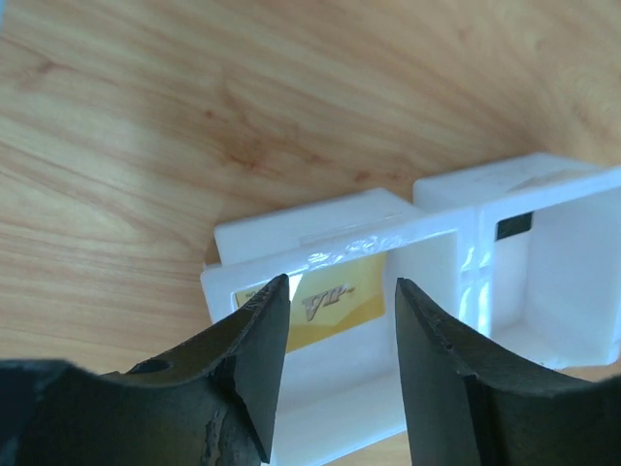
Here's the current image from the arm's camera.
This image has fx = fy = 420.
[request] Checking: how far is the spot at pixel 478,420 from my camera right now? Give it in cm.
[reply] ~5.9 centimeters
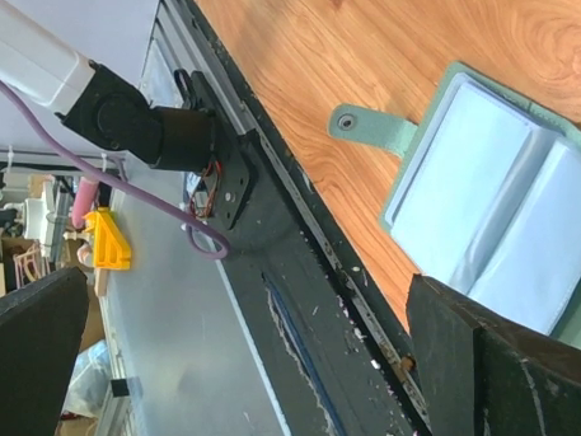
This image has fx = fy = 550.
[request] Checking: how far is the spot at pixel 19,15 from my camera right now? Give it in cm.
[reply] ~42.1 centimeters
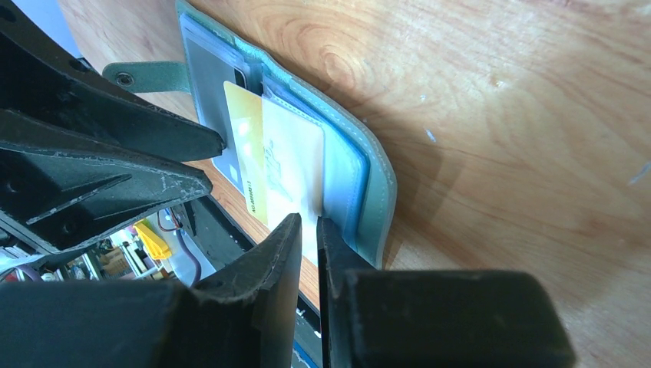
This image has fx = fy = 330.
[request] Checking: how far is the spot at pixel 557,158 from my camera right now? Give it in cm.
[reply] ~7.2 centimeters
